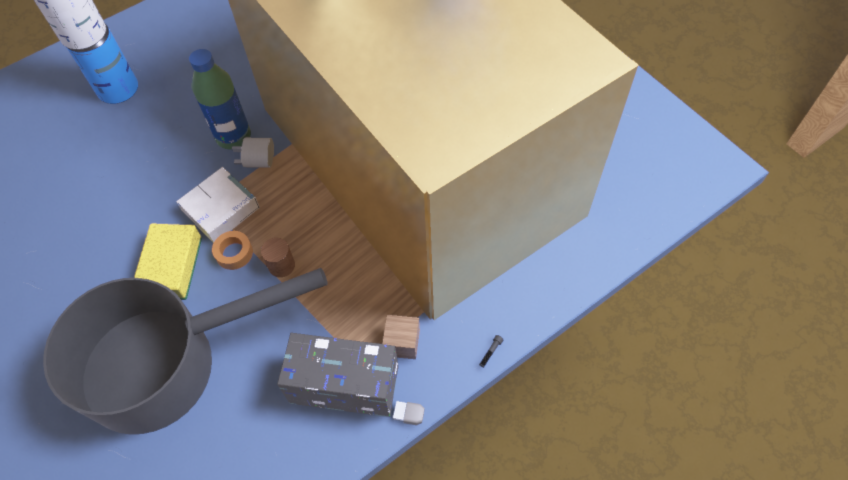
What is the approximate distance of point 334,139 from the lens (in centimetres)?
84.6

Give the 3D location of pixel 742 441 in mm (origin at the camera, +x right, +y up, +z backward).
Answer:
(759, -480, -1688)

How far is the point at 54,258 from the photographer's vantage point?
99.3cm

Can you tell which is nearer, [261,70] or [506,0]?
[506,0]

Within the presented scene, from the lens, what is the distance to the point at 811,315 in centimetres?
184.1

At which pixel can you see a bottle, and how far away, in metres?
[218,101], 0.987 metres

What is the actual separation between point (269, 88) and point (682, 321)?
1.297 metres

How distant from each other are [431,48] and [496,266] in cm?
30.4

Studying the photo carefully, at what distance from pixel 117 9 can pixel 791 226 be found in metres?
2.282

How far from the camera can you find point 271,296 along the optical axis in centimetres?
83.1

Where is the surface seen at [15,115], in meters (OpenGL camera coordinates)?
(-0.647, 0.197, -1.123)

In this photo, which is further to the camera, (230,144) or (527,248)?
(230,144)

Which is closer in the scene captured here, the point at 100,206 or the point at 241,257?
the point at 241,257

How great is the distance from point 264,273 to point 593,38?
52.4 cm

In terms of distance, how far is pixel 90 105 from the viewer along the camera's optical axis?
1.130 metres

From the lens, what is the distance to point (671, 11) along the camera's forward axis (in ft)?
7.856

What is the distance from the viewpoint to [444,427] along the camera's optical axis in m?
1.724

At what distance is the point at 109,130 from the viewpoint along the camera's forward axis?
1.103 meters
